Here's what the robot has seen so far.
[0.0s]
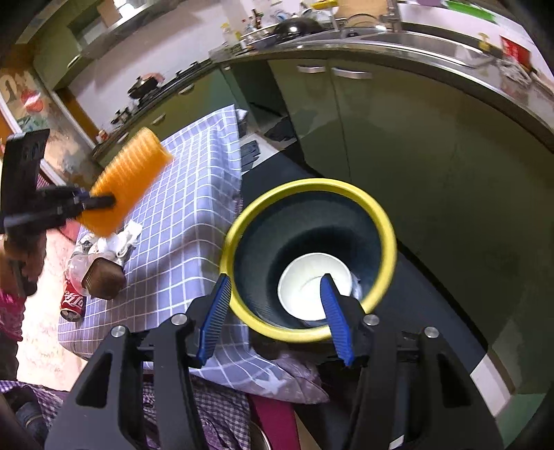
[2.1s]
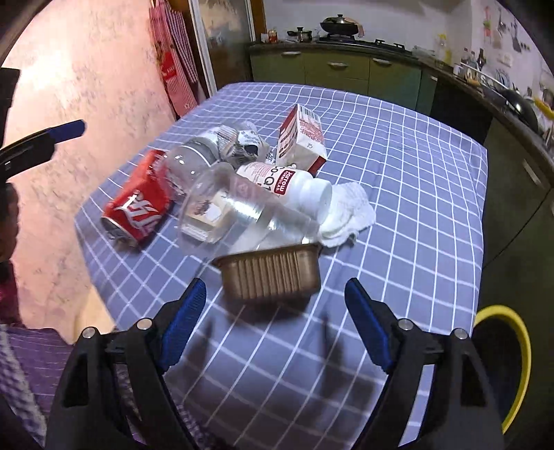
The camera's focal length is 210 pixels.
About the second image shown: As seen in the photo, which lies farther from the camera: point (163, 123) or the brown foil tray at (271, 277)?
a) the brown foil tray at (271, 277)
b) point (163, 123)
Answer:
b)
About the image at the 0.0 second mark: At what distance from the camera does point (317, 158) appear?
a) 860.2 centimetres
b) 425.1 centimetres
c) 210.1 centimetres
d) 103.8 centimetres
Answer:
d)
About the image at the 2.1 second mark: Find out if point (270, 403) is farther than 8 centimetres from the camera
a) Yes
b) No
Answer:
a)
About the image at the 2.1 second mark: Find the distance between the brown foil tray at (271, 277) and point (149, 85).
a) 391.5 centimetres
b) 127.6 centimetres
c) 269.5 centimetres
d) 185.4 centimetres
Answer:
b)
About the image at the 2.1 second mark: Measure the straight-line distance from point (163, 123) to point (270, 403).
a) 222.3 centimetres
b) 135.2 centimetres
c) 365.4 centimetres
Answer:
b)
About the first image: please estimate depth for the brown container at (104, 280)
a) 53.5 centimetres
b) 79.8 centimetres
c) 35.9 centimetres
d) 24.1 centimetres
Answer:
d)
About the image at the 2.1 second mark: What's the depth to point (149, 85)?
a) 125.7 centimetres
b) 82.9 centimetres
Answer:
b)
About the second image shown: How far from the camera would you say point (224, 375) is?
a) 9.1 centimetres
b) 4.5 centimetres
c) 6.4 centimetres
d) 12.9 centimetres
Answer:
d)
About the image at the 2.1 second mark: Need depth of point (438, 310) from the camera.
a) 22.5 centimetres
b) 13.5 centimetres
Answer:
b)
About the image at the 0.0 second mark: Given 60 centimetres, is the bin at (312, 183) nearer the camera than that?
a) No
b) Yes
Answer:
b)
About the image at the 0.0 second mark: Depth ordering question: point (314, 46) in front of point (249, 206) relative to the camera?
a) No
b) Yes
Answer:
a)
